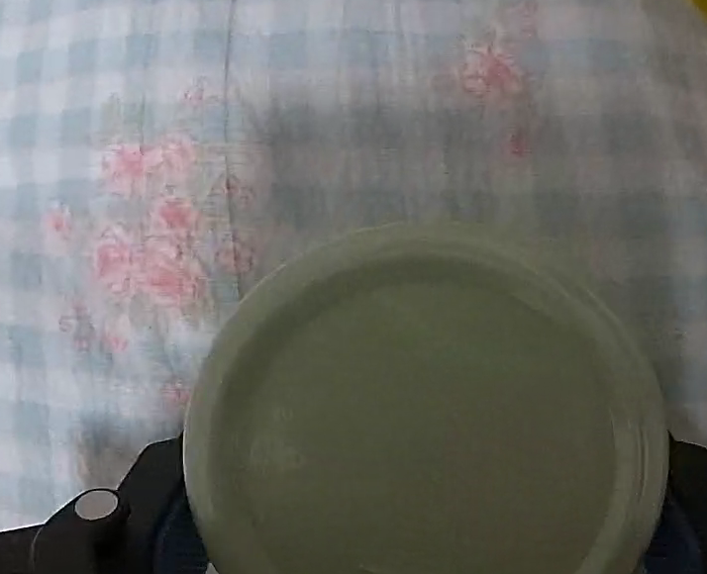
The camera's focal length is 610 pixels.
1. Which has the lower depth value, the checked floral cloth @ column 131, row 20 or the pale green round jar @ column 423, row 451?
the pale green round jar
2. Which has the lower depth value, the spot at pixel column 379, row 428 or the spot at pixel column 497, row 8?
the spot at pixel column 379, row 428
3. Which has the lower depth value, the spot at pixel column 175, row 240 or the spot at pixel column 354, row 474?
the spot at pixel column 354, row 474
